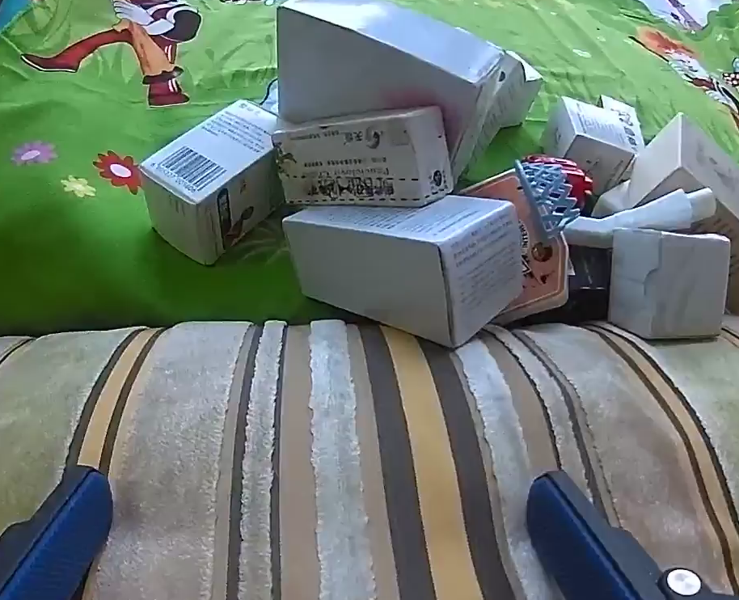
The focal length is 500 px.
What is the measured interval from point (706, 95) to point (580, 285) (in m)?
0.433

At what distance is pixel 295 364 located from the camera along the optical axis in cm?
13.7

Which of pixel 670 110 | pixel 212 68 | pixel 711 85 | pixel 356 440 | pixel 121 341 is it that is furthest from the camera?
pixel 711 85

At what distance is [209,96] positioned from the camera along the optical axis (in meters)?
0.286

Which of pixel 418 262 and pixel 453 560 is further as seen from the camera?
pixel 418 262

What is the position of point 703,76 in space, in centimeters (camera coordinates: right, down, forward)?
(40.7, -27.1, 45.8)

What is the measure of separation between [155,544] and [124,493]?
1.7 centimetres

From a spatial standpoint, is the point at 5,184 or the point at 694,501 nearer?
the point at 694,501

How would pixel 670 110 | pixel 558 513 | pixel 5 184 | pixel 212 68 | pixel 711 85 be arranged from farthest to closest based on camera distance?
pixel 711 85 → pixel 670 110 → pixel 212 68 → pixel 5 184 → pixel 558 513

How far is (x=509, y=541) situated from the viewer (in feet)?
0.318

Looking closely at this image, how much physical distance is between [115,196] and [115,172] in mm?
21

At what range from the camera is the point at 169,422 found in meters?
0.118

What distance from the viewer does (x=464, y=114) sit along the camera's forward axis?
17.3 cm

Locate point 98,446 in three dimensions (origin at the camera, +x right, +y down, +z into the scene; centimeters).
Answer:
(-6.9, 3.7, 11.1)

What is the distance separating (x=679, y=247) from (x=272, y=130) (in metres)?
0.178

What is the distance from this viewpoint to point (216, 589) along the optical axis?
3.35 inches

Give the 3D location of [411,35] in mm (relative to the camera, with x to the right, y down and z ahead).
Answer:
(18, -101, 172)

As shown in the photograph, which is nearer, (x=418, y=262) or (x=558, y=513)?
(x=558, y=513)

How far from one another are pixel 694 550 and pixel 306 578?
96mm

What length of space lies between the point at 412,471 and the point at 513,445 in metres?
0.027

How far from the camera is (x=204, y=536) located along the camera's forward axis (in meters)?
0.094

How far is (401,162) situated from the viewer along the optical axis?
17.1 cm

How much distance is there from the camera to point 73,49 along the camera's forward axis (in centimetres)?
25.8
